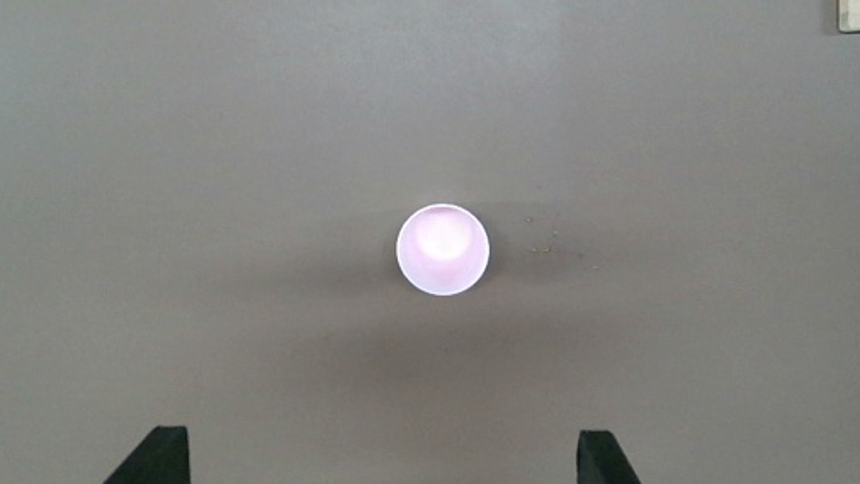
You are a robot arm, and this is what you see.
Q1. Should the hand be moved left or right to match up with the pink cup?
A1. right

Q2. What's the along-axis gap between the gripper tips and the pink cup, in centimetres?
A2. roughly 43.1 cm

